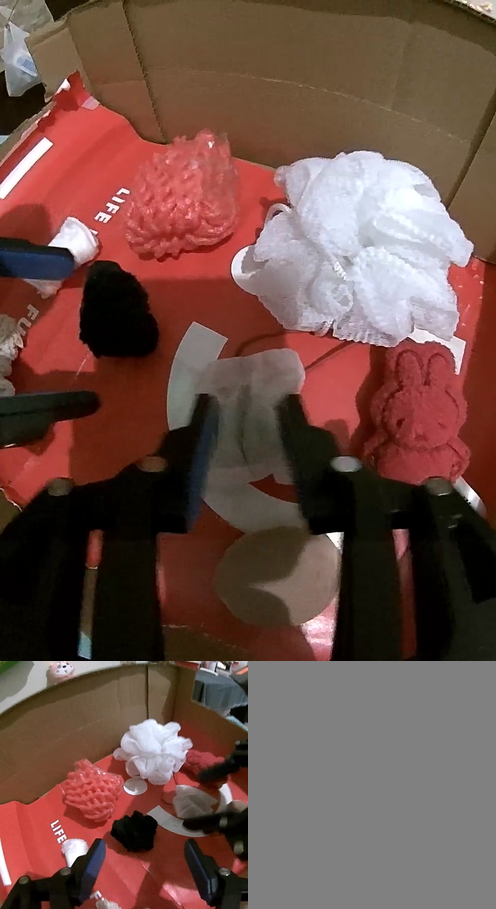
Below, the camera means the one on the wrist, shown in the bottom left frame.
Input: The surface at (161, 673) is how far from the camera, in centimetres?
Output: 18
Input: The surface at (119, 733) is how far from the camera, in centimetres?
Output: 23
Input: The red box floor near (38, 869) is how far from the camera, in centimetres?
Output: 13
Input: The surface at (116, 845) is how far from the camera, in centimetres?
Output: 16
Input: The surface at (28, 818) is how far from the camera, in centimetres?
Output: 18
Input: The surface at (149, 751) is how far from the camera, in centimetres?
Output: 17
